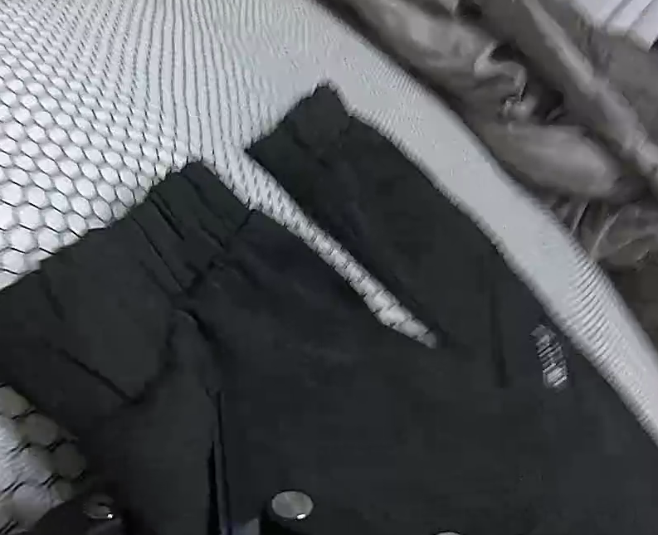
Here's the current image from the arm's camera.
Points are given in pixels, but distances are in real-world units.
Point (293, 518) and point (611, 125): distance?
~70.3 centimeters
Compute the depth of point (26, 339) in camera coordinates.
~11.0 centimeters
From the camera's point of view, is point (605, 133) or point (293, 518) farther away?
point (605, 133)
How long would a straight line from point (605, 133) to point (51, 331) be?
~69.3 centimeters
